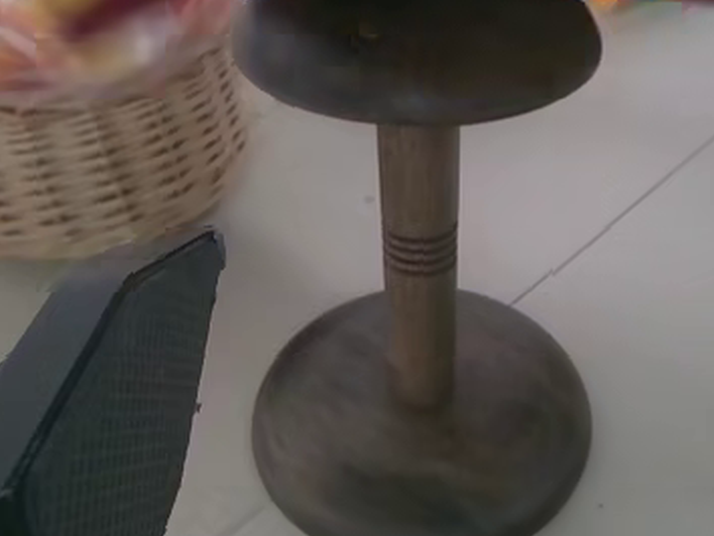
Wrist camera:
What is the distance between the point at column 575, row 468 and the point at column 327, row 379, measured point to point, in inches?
Around 4.3 in, point to point.

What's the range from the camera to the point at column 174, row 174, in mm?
The camera is 450 mm from the point at column 174, row 174.

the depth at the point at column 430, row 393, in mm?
Somewhere near 330 mm.

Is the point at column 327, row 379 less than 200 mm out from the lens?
No.

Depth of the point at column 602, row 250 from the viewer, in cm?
The point at column 602, row 250 sits about 42.6 cm away.

